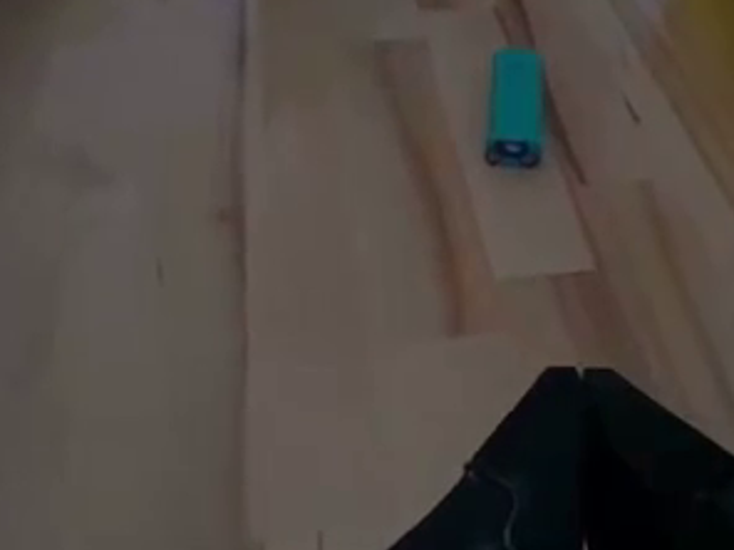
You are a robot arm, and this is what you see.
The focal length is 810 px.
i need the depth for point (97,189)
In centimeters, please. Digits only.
35.5
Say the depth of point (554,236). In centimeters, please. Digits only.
32.5
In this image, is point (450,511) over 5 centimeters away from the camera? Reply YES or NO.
YES
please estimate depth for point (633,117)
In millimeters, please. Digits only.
380
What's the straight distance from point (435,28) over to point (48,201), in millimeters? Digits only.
214
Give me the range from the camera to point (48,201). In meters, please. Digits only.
0.351
